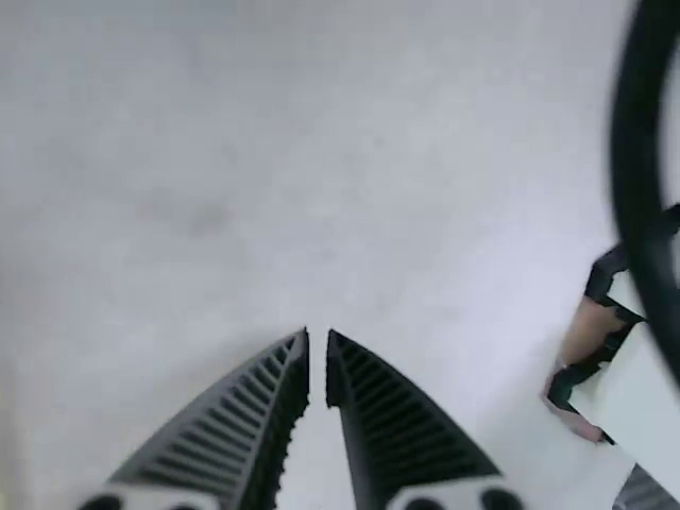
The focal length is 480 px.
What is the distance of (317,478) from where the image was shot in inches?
7.42

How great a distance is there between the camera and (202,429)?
9.3cm

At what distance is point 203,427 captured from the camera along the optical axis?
0.094m
